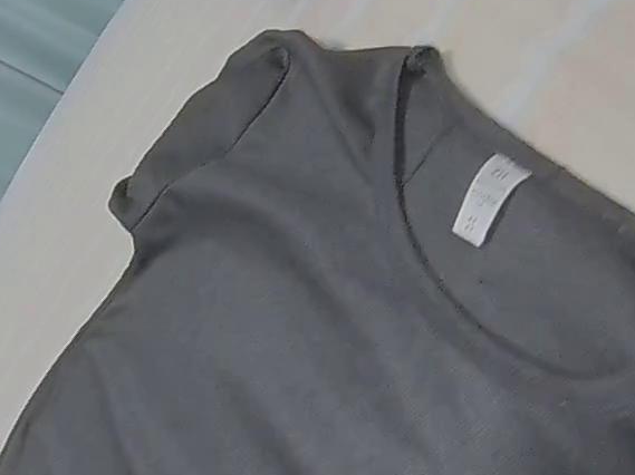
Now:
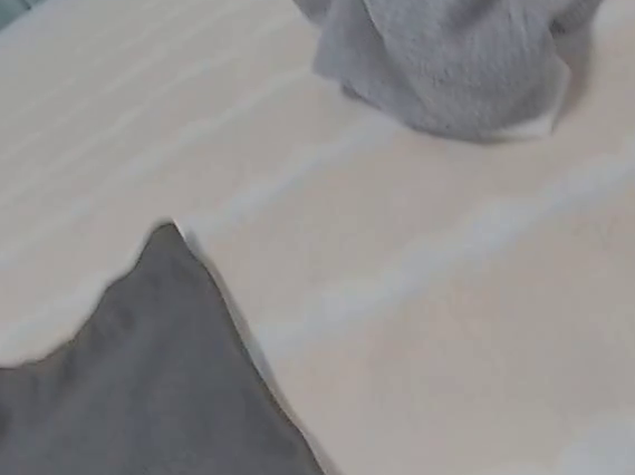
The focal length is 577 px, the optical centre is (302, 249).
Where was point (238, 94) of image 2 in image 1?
[236, 32]
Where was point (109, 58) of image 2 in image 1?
[149, 70]
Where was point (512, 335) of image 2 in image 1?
[377, 33]
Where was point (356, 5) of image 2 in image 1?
out of view
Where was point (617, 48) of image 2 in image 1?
out of view
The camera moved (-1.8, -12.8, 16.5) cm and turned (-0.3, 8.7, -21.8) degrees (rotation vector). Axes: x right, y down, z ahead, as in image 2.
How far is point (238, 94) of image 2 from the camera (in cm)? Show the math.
Match in image 1: (236, 32)
Lens distortion: too large to triangulate
Depth ≈ 31.0 cm
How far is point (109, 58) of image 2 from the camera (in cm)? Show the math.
Match in image 1: (149, 70)
Lens distortion: too large to triangulate
Depth ≈ 49.3 cm
